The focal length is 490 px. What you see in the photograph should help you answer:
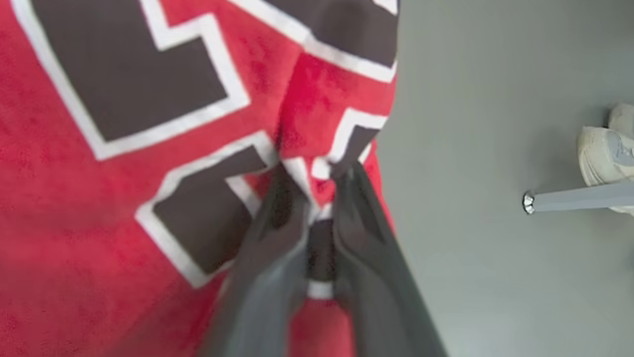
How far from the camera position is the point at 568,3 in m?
0.966

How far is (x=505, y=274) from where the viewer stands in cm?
83.5

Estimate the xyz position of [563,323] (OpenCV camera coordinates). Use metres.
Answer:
(0.438, 0.256, 0.908)

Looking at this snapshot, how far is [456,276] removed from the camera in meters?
0.785

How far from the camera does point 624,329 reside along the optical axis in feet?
3.350

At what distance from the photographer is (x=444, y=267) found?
2.533 ft

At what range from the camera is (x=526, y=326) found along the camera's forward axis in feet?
2.814

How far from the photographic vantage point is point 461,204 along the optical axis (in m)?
0.788

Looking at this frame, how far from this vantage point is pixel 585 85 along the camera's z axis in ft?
3.251

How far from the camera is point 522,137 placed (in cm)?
86.7
